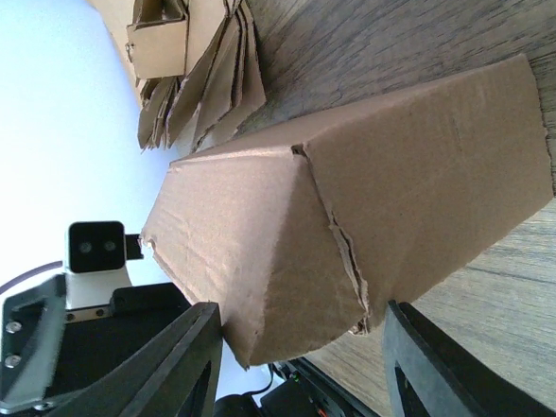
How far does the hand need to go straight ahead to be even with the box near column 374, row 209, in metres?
0.008
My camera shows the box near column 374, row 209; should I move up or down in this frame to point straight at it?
up
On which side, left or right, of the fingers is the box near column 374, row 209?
right
